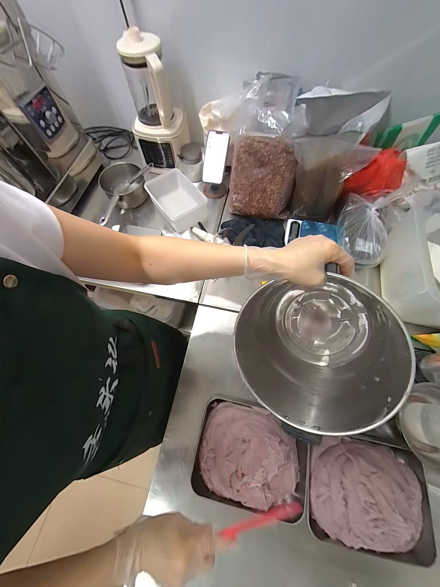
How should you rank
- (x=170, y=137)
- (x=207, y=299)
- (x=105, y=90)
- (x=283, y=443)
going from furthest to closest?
(x=105, y=90) → (x=170, y=137) → (x=207, y=299) → (x=283, y=443)

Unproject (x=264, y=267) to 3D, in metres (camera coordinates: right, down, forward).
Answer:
(0.065, -0.038, 0.297)

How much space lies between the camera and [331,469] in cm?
44.9

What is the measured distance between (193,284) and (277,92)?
653mm

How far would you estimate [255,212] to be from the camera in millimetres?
726

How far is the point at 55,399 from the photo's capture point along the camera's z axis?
20.5 cm

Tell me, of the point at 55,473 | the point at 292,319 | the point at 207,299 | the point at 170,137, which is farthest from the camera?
the point at 170,137

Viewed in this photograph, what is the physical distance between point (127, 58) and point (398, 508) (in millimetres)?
1264

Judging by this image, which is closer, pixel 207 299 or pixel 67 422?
pixel 67 422

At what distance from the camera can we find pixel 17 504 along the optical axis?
176mm

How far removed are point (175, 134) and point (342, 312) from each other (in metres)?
0.824

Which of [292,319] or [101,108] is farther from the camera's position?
[101,108]

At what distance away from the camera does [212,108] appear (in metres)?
0.706

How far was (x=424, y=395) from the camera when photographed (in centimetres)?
52.1

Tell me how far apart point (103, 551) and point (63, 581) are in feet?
0.149

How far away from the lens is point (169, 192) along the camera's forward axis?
0.809 m

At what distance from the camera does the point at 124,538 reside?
0.987 ft

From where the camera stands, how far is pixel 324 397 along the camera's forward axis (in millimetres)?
422

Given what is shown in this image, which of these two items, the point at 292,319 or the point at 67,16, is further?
the point at 67,16

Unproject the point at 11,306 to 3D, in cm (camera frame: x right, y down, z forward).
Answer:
(-18.7, 1.1, 18.3)

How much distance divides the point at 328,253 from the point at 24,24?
3.121 feet

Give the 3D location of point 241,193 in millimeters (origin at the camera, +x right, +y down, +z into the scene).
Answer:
(73, -342, 702)

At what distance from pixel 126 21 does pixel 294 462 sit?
4.114ft
